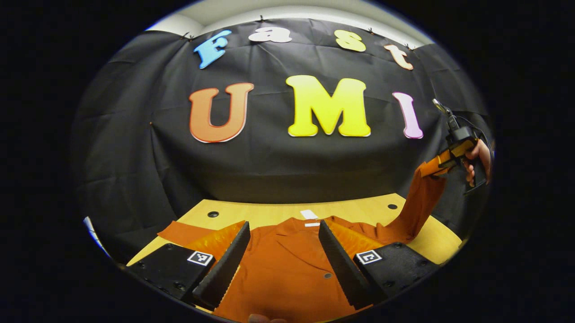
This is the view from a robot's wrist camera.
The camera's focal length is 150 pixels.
<question>How far from the camera would you say the point at column 307, row 180 is?</question>
<answer>Roughly 604 mm.</answer>
<question>How far does the point at column 288, row 269 lie from the point of view of this shot?</question>
<answer>The depth is 257 mm.</answer>
<question>Is distance camera to the point at column 257, row 79 smaller than 200 mm?</question>
<answer>no</answer>
<question>What distance is the point at column 296, row 128 from the camera at?</question>
<answer>551 mm or so.</answer>
<question>Looking at this photo, what's the depth of the point at column 369, row 154?</question>
<answer>554 mm.</answer>
<question>How far is the point at column 340, row 87 from where the picture was taken?</question>
<answer>512 mm, roughly.</answer>
<question>need distance the point at column 340, row 87 to the point at column 257, row 79</question>
<answer>That's roughly 369 mm.</answer>
<question>How far from the camera would you say the point at column 396, row 160 is?</question>
<answer>Roughly 564 mm.</answer>
